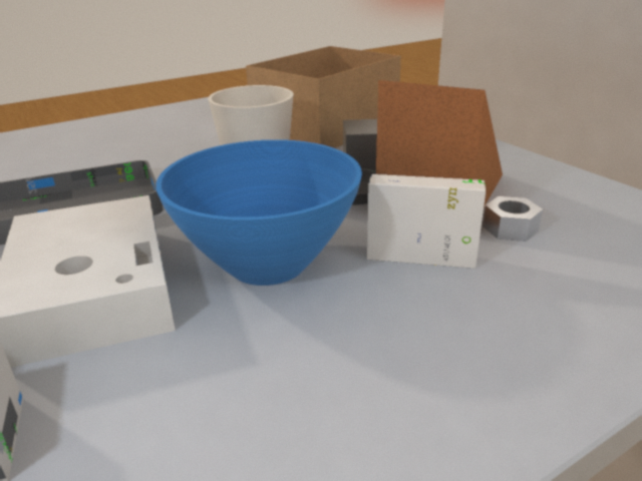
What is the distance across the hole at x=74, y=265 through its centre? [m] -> 0.023m.
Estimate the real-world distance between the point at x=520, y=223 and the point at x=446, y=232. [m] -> 0.076m.
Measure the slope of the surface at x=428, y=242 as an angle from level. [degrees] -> 90°.
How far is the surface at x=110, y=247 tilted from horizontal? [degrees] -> 0°.
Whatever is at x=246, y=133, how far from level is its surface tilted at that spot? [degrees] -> 82°.
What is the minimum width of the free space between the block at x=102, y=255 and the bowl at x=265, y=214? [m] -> 0.018m.
